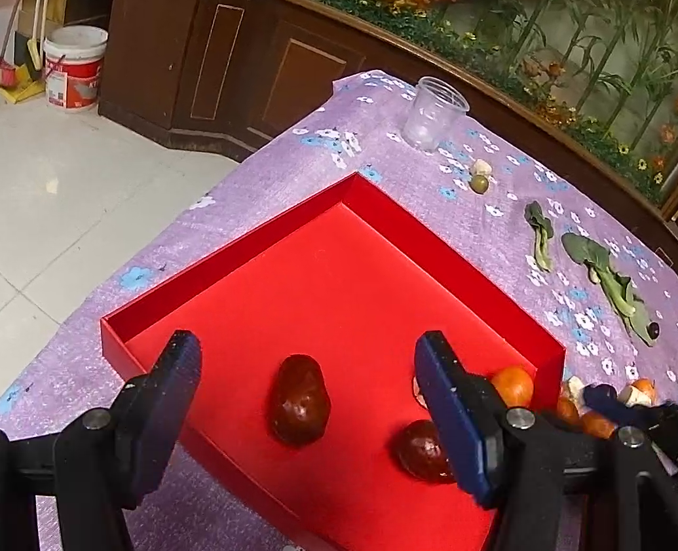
Looking at this photo, what's the depth of pixel (4, 181) in cm? No need to be exact. Don't use digits. One hundred four centimetres.
Looking at this photo, what's the depth of pixel (38, 31) in cm? No need to be exact. Don't use digits. One hundred twenty-two centimetres.
Looking at this photo, what's the depth of pixel (611, 53) in cm? No need to be exact. Don't use digits. One hundred five centimetres.
Looking at this photo, what's the depth of pixel (51, 224) in cm? No need to be exact. Don't use digits. One hundred four centimetres.
Looking at this photo, what's the depth of pixel (454, 276) in cm? No need to be exact. Don't use digits. Thirty-two centimetres.
